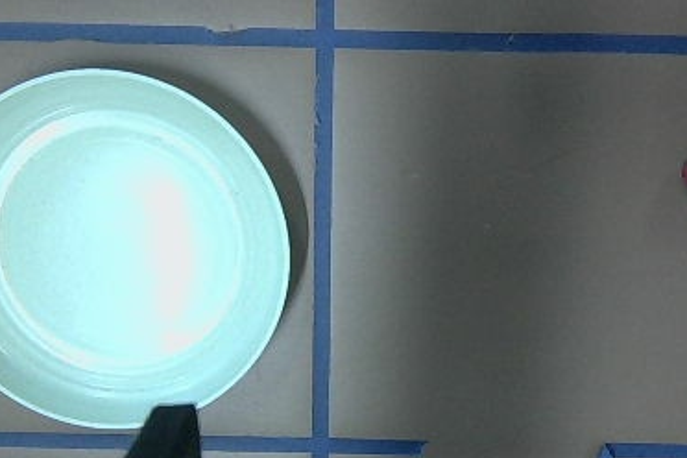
Looking down the gripper's axis, the fingertips are behind the pale mint-green plate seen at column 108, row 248 by 0.318 meters.
